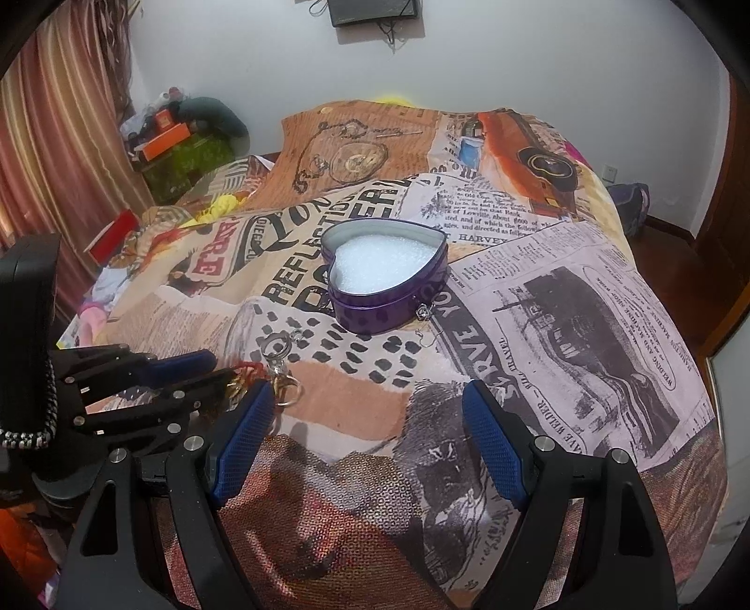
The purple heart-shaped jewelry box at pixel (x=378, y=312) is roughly 9 cm across.
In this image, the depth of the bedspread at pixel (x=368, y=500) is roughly 10 cm.
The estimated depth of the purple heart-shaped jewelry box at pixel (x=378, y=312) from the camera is 19 cm.
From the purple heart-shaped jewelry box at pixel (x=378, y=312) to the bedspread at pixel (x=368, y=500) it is 12 cm.
